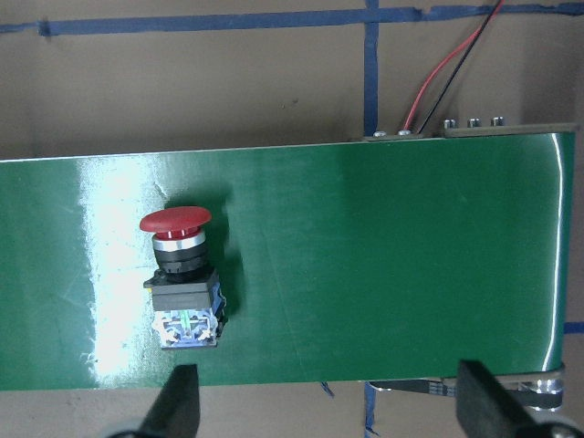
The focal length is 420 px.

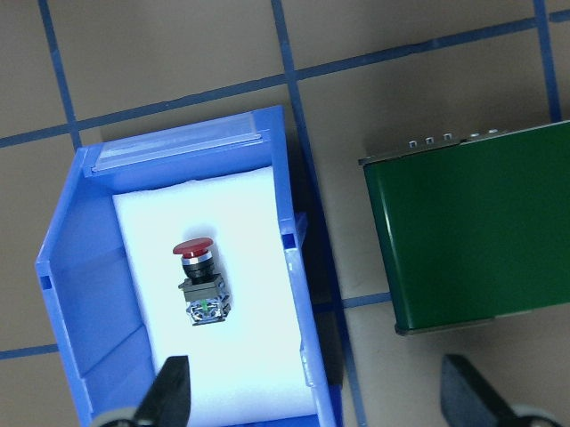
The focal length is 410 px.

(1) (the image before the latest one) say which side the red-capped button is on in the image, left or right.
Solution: left
